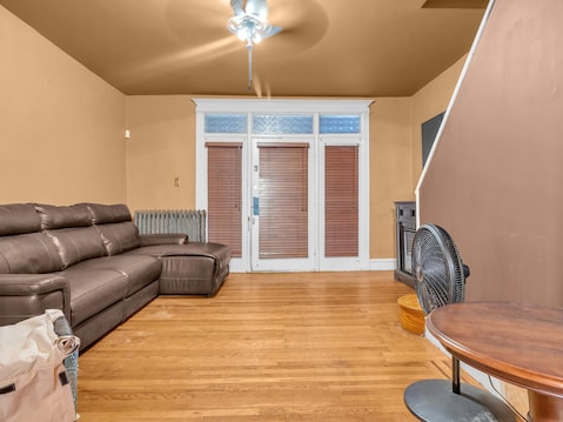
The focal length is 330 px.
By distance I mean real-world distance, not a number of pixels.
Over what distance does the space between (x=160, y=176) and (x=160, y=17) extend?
8.10 ft

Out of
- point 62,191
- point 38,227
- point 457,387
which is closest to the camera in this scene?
point 457,387

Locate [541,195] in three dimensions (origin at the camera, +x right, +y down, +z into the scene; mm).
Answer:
(1100, -64, 1385)

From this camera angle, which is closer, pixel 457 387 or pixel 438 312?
pixel 438 312

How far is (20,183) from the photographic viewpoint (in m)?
2.93

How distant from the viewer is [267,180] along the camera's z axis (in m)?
4.88

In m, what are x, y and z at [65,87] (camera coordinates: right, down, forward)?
(-2.29, -1.30, 3.50)

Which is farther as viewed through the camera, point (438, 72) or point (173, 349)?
point (438, 72)

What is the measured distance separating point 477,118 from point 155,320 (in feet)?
9.16

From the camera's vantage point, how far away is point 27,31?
2.97 metres

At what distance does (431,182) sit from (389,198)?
2.84 metres

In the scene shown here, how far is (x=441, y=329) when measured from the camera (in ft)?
2.82

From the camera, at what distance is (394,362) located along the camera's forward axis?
206 centimetres

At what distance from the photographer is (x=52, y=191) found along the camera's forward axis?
10.9 feet

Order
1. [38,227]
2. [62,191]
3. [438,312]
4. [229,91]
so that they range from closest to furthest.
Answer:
[438,312] < [38,227] < [62,191] < [229,91]

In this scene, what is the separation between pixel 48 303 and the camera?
1.80 m

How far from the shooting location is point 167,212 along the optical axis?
15.7ft

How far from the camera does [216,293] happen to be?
3717 millimetres

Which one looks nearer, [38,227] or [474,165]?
[474,165]

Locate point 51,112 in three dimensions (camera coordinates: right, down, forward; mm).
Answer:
(-2283, -977, 3282)

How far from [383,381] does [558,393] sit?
1380mm

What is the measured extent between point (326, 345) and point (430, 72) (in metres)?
3.47

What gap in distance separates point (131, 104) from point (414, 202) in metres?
4.17
